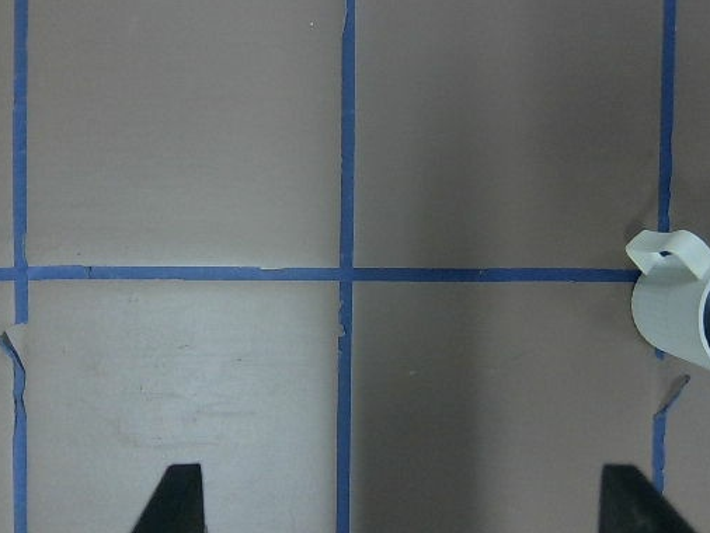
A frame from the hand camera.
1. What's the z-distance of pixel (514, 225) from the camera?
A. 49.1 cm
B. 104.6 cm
A
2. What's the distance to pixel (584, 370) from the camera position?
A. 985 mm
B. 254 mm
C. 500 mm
C
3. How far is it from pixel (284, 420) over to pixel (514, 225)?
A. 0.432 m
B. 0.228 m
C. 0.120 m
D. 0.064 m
B
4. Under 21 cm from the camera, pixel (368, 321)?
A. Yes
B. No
B
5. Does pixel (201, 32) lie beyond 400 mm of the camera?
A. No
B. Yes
B
